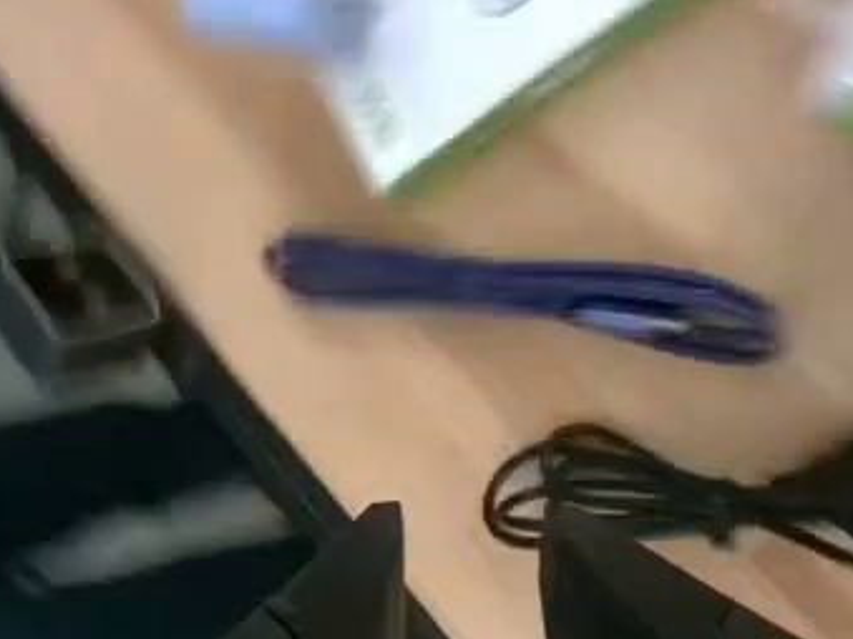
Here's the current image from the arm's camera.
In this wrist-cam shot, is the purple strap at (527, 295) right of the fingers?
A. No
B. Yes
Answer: B. Yes
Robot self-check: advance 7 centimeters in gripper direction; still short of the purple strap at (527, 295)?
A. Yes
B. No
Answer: A. Yes
